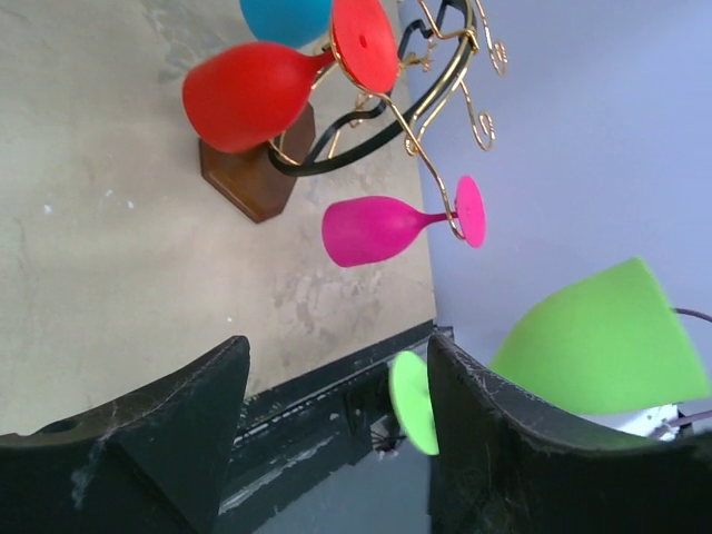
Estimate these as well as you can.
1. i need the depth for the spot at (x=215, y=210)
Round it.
~50 centimeters
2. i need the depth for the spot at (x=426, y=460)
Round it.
~84 centimeters
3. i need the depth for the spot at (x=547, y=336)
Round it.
~26 centimeters
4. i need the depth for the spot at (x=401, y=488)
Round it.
~76 centimeters
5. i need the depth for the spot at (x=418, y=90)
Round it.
~95 centimeters
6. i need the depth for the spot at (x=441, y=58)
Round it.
~92 centimeters
